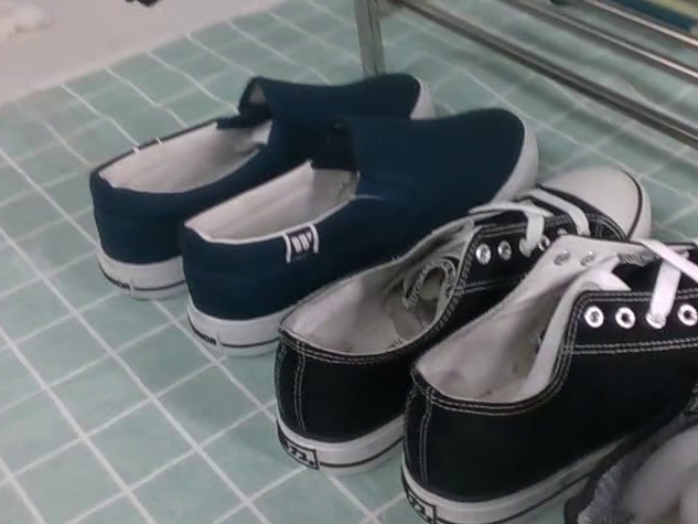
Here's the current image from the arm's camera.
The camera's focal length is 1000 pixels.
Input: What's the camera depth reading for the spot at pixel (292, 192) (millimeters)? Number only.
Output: 609
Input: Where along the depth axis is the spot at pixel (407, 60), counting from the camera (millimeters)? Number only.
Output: 862
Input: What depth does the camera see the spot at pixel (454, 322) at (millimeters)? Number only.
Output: 495
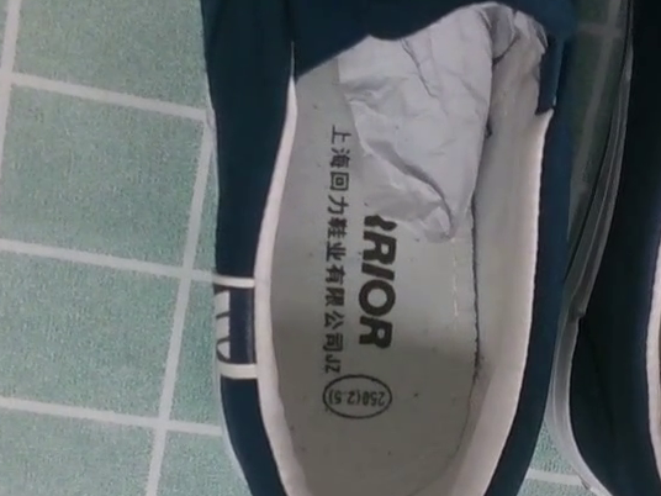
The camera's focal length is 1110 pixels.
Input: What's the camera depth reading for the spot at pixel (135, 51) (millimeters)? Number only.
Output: 279
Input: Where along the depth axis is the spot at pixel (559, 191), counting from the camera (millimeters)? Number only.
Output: 234
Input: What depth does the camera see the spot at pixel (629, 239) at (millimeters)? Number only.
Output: 250
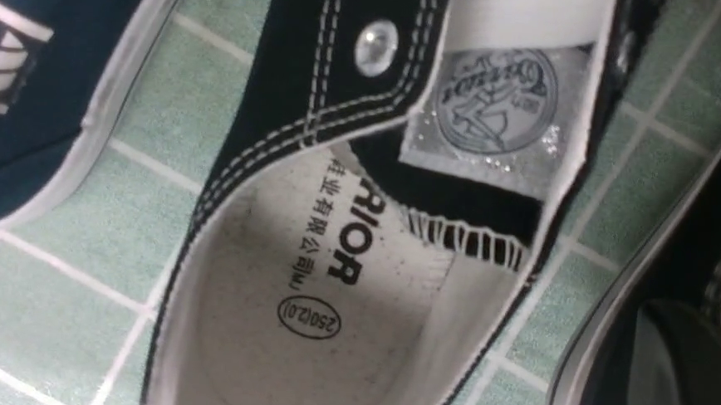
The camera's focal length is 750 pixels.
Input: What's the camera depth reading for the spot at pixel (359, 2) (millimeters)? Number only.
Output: 135
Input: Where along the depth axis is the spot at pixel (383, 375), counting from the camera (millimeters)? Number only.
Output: 207
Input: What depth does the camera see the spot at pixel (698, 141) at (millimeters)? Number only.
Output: 201
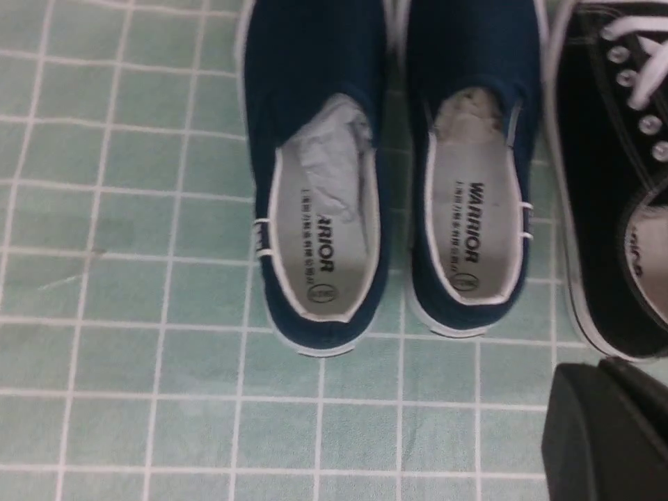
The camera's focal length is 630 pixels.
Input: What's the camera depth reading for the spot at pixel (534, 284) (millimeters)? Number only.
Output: 401
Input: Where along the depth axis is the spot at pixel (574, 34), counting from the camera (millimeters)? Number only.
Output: 387
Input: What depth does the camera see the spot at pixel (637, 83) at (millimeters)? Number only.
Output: 351
